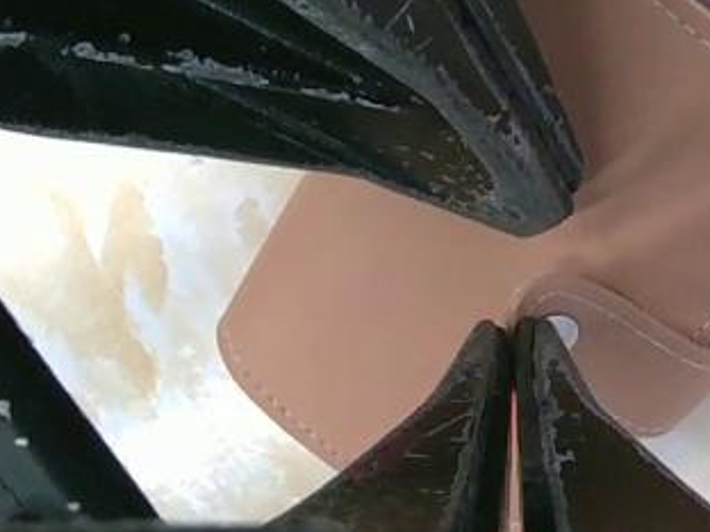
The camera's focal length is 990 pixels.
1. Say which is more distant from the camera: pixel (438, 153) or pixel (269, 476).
pixel (269, 476)
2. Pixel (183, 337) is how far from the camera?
about 22.7 centimetres
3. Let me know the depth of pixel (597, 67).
about 13.4 centimetres
